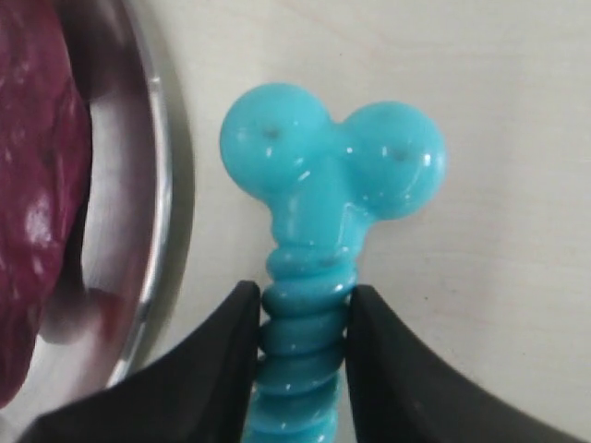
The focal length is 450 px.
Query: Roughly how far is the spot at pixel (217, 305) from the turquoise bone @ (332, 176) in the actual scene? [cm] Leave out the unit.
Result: 6.1
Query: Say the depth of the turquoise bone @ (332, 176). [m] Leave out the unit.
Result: 0.111
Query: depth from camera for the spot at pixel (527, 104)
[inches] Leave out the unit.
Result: 5.9
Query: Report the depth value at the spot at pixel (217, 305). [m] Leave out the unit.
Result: 0.144
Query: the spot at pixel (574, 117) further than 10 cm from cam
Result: yes
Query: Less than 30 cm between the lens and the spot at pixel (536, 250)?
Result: yes
